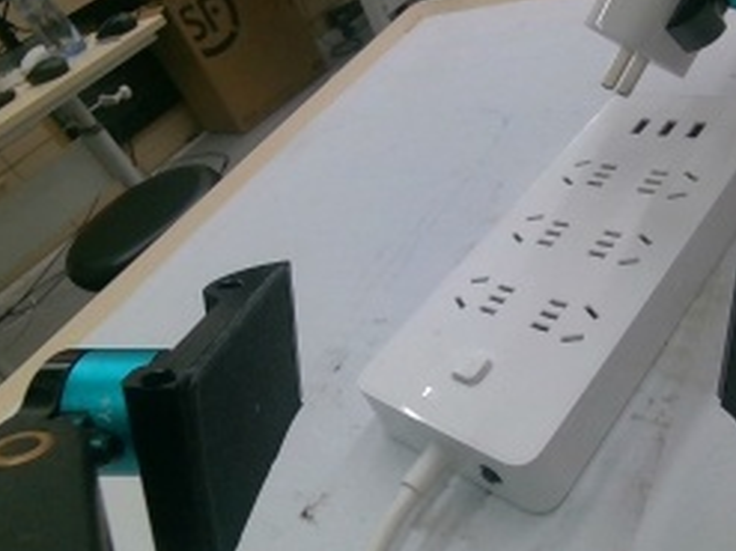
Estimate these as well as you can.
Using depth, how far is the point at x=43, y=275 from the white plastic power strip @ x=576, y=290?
237.9 centimetres.
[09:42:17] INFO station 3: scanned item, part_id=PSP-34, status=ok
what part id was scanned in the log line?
PSP-34
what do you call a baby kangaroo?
a joey
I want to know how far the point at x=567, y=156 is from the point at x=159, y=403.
27.2 centimetres.
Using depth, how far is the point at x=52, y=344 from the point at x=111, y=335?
6.3 centimetres.
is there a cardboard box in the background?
yes, there's a cardboard box near the top left.
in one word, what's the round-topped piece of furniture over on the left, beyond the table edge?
stool
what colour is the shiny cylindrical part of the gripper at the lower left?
teal blue
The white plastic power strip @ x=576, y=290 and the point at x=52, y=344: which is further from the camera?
The point at x=52, y=344.
